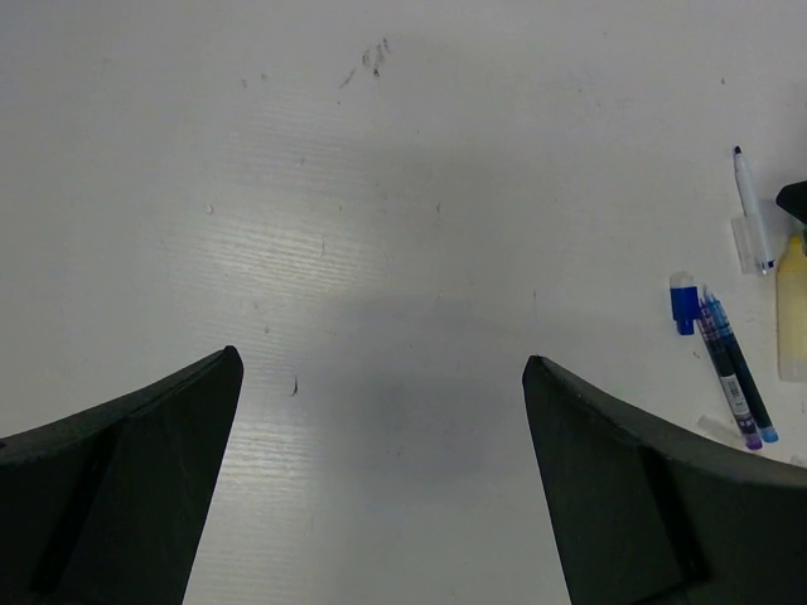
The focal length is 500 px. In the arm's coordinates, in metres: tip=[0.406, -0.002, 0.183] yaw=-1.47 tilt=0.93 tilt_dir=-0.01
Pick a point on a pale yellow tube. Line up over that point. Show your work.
Pale yellow tube: at (792, 315)
Going straight down, the gripper lands at: (356, 342)
Gap right in the picture ~ 0.313 m
Gap up in the picture ~ 0.022 m
Picture right, in the arm's axes = (cos(yaw), sin(yaw)) = (cos(-1.47), sin(-1.47)) = (0.101, -0.995)
Picture up, in the arm's axes = (-sin(yaw), cos(yaw)) = (0.995, 0.101)
Move = gap right * picture right + gap up * picture up = 0.313 * (0.101, -0.995) + 0.022 * (0.995, 0.101) = (0.054, -0.309) m
Target = tip + move = (0.406, -0.002) + (0.054, -0.309) = (0.460, -0.311) m
Length of the move = sqrt(0.054**2 + (-0.309)**2) = 0.314 m
Lined up to begin with (within 0.02 m)? 0.314 >= 0.02, so no
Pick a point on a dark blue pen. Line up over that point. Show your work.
Dark blue pen: at (747, 377)
Going straight down, the gripper lands at: (356, 342)
Gap right in the picture ~ 0.275 m
Gap up in the picture ~ -0.022 m
Picture right, in the arm's axes = (cos(yaw), sin(yaw)) = (cos(-1.47), sin(-1.47)) = (0.101, -0.995)
Picture up, in the arm's axes = (-sin(yaw), cos(yaw)) = (0.995, 0.101)
Move = gap right * picture right + gap up * picture up = 0.275 * (0.101, -0.995) + (-0.022) * (0.995, 0.101) = (0.006, -0.276) m
Target = tip + move = (0.406, -0.002) + (0.006, -0.276) = (0.412, -0.278) m
Length of the move = sqrt(0.006**2 + (-0.276)**2) = 0.276 m
Lined up to begin with (within 0.02 m)? 0.276 >= 0.02, so no
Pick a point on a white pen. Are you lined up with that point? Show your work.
White pen: at (752, 208)
Going straight down, the gripper lands at: (356, 342)
Gap right in the picture ~ 0.280 m
Gap up in the picture ~ 0.098 m
Picture right, in the arm's axes = (cos(yaw), sin(yaw)) = (cos(-1.47), sin(-1.47)) = (0.101, -0.995)
Picture up, in the arm's axes = (-sin(yaw), cos(yaw)) = (0.995, 0.101)
Move = gap right * picture right + gap up * picture up = 0.280 * (0.101, -0.995) + 0.098 * (0.995, 0.101) = (0.126, -0.269) m
Target = tip + move = (0.406, -0.002) + (0.126, -0.269) = (0.532, -0.271) m
Length of the move = sqrt(0.126**2 + (-0.269)**2) = 0.297 m
Lined up (within 0.02 m)? 0.297 >= 0.02, so no
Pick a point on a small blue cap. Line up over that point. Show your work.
Small blue cap: at (682, 304)
Going straight down, the gripper lands at: (356, 342)
Gap right in the picture ~ 0.227 m
Gap up in the picture ~ 0.028 m
Picture right, in the arm's axes = (cos(yaw), sin(yaw)) = (cos(-1.47), sin(-1.47)) = (0.101, -0.995)
Picture up, in the arm's axes = (-sin(yaw), cos(yaw)) = (0.995, 0.101)
Move = gap right * picture right + gap up * picture up = 0.227 * (0.101, -0.995) + 0.028 * (0.995, 0.101) = (0.051, -0.223) m
Target = tip + move = (0.406, -0.002) + (0.051, -0.223) = (0.457, -0.225) m
Length of the move = sqrt(0.051**2 + (-0.223)**2) = 0.229 m
Lined up to begin with (within 0.02 m)? 0.229 >= 0.02, so no
